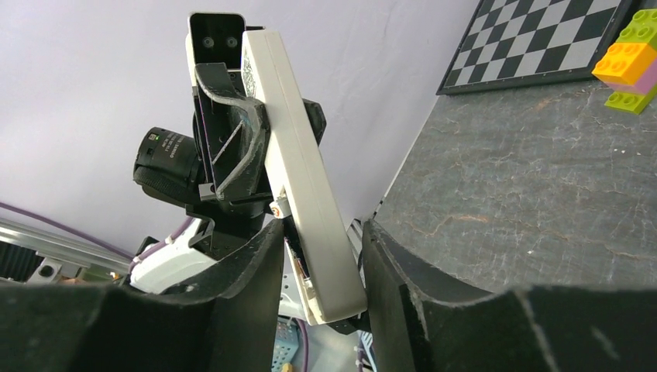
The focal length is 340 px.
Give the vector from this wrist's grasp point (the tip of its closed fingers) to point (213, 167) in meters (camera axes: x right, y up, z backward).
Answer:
(-0.070, 0.029, -0.062)

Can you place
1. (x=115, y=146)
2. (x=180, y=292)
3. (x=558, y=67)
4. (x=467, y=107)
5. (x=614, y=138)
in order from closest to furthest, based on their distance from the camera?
(x=180, y=292) → (x=614, y=138) → (x=558, y=67) → (x=467, y=107) → (x=115, y=146)

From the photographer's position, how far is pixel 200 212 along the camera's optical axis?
1.079ft

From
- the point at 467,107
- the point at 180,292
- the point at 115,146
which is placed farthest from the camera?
the point at 115,146

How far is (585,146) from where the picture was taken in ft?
1.175

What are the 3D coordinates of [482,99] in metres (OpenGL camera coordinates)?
(0.258, 0.145, -0.553)

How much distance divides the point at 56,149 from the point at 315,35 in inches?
22.02

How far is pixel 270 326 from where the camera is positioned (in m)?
0.102

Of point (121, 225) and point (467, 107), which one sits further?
point (121, 225)

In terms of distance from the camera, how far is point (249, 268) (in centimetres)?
8.9

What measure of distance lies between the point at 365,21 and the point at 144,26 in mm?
423

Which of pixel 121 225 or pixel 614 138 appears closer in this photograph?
pixel 614 138

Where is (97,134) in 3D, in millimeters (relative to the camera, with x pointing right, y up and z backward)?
(-453, 104, -655)

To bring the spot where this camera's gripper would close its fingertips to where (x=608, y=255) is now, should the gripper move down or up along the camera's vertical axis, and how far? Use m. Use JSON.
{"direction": "down", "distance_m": 0.045}

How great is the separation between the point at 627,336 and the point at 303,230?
111mm

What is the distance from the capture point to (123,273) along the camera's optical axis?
0.729m

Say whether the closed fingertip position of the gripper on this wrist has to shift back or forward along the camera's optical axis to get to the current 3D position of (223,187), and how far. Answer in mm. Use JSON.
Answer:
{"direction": "forward", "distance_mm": 43}

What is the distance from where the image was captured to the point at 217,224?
33.1cm

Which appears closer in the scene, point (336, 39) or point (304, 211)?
point (304, 211)

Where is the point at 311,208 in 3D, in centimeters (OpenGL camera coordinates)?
(-0.7, -0.9, -14.0)

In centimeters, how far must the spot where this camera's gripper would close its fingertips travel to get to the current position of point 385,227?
54.4

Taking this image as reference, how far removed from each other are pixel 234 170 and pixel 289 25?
57.3cm

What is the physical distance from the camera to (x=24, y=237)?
2.176ft

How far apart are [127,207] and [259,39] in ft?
2.233

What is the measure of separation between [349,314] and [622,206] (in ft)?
1.043

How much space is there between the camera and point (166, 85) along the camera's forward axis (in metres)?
0.651

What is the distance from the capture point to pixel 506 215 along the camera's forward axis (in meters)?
0.418
